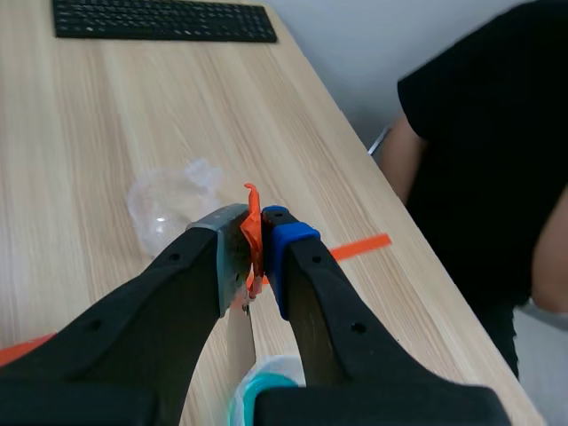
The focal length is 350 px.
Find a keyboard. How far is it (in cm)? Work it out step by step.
Location: (122, 19)
Edge pixels: (53, 17), (270, 22)
Size in pixels = √((270 − 53)² + (22 − 17)²) = 217 px
Real size ≈ 41.2 cm
Distance from the camera = focal length × real size ÷ size in pixels = 350 × 41.2 ÷ 217 = 66.5 cm
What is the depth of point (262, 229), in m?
0.119
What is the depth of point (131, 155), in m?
0.504
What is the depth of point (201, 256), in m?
0.092
